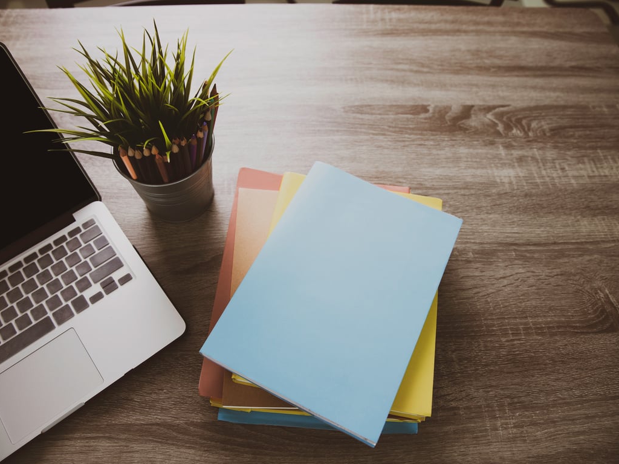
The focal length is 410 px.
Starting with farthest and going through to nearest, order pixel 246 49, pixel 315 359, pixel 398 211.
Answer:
pixel 246 49, pixel 398 211, pixel 315 359

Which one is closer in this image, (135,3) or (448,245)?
(448,245)

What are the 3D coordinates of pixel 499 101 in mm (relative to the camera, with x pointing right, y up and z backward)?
(344, 237, -761)

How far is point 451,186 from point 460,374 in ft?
0.97

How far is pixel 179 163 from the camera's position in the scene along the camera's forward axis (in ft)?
1.64

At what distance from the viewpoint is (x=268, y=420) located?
0.51 m

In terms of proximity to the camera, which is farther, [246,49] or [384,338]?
[246,49]

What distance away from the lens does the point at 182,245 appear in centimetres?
61

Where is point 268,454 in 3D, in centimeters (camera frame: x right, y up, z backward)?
(-5, -27, -50)

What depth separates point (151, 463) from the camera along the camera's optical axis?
49 cm

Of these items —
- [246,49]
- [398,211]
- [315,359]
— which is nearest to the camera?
[315,359]

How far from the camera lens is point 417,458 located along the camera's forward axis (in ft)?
1.68

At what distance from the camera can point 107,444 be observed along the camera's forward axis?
497 mm

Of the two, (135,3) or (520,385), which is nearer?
(520,385)

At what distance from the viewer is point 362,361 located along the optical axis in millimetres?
493

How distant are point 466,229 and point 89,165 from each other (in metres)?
0.61

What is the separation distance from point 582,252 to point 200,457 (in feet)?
2.04

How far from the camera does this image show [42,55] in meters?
0.75

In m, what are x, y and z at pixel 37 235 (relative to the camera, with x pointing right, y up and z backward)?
(-0.38, 0.00, -0.56)

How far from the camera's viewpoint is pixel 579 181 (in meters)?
0.70

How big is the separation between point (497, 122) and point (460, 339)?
1.32 feet

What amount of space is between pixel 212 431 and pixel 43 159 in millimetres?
408

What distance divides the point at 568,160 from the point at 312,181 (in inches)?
18.0
